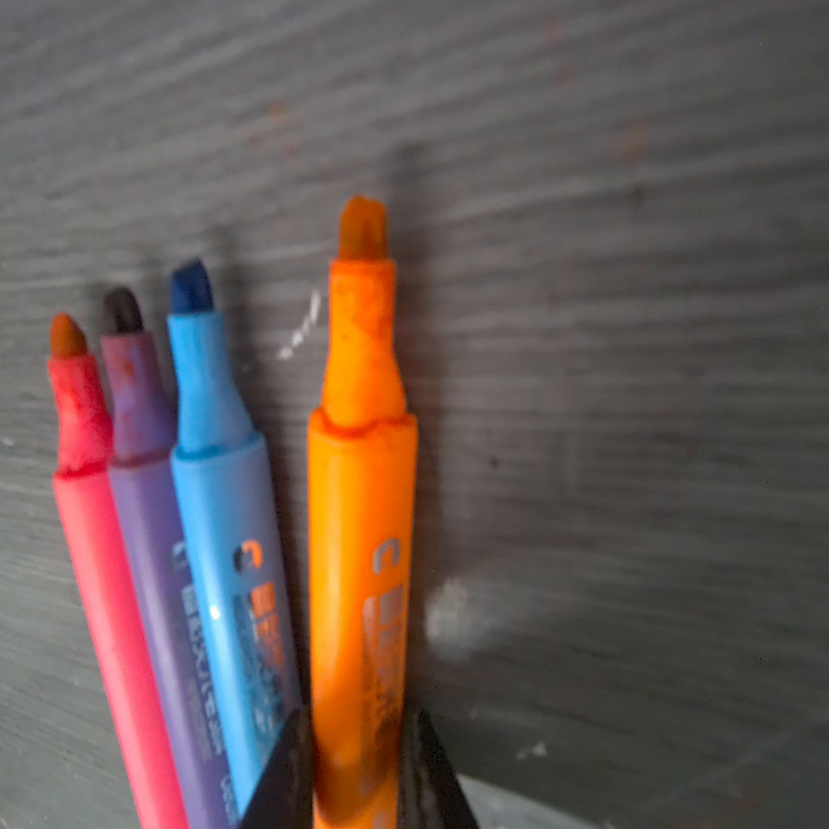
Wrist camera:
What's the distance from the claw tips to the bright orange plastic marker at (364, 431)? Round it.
6 centimetres
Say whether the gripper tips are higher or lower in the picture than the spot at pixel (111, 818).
higher
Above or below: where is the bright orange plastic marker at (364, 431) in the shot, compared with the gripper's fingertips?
above
